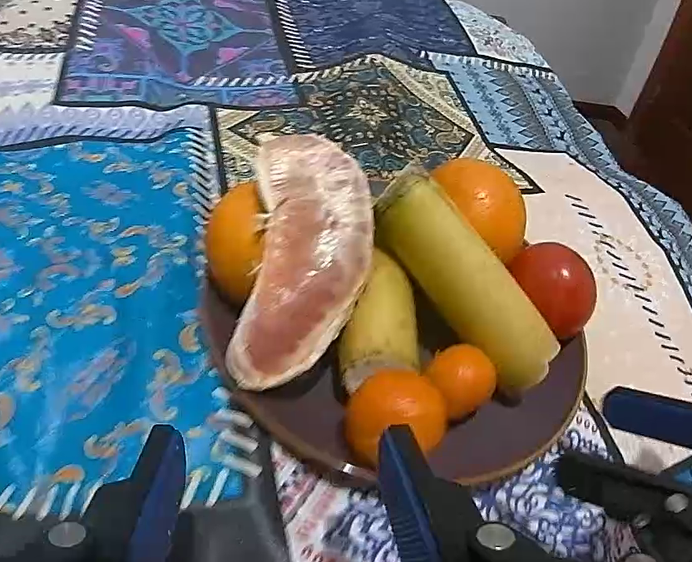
[request] Is pixel [113, 444] nearer to the point the photo was taken from than pixel [493, 7]?
[reply] Yes.
[request] What's the distance to pixel [677, 131] from the camera position?
[reply] Approx. 172.5 cm.
[request] Which is further into the scene, pixel [0, 199] or pixel [118, 0]?
[reply] Pixel [118, 0].
[request] Of pixel [57, 3] and pixel [367, 234], which lies nearer to the camera?
[reply] Pixel [367, 234].
